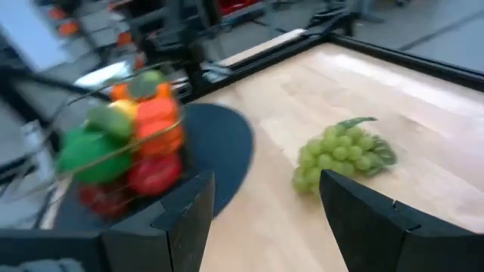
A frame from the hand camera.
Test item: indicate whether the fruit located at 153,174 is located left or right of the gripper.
Left, judging by the image.

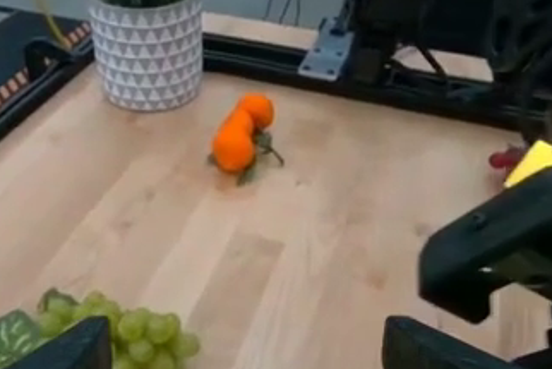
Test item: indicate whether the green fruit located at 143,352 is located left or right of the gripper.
Left, judging by the image.

